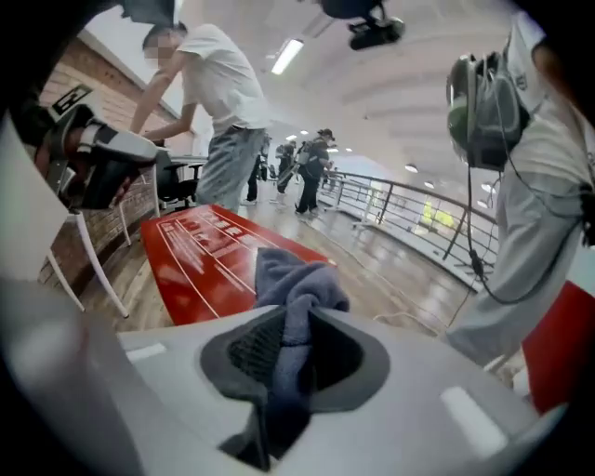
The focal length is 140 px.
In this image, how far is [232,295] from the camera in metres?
0.129

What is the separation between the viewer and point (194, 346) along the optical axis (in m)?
0.045

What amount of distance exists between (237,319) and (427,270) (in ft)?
7.307

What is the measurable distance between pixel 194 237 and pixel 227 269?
0.102 m

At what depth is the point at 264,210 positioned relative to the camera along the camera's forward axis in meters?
2.307

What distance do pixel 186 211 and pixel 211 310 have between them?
0.942 ft

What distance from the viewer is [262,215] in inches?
81.74

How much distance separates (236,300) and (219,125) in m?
0.745

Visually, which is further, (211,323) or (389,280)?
(389,280)

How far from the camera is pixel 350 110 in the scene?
3114 mm

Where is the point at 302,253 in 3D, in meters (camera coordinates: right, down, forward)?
(0.007, 0.025, 0.215)

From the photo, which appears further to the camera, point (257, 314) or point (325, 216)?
point (325, 216)

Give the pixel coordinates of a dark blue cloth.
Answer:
(293, 288)

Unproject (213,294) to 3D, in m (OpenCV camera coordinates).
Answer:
(-0.086, 0.058, 0.126)

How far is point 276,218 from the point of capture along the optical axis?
2041 mm

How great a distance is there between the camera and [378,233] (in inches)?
93.02

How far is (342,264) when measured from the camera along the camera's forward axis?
124.4cm

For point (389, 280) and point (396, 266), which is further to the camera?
point (396, 266)
